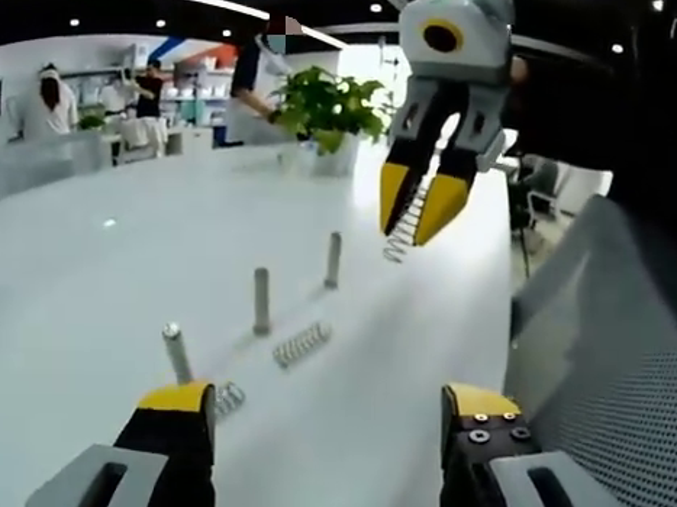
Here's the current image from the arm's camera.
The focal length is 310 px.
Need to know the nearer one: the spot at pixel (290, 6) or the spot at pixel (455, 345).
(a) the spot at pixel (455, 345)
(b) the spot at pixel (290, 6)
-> a
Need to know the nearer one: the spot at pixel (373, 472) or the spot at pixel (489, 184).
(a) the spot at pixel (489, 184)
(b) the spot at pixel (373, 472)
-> b
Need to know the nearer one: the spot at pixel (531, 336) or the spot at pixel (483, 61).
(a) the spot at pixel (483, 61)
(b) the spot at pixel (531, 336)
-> a
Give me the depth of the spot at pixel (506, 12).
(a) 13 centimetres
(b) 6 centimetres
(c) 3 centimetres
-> a
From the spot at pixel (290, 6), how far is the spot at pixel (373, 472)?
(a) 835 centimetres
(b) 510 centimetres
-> b
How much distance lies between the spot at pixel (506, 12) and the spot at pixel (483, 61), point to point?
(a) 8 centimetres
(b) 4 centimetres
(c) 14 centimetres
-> b
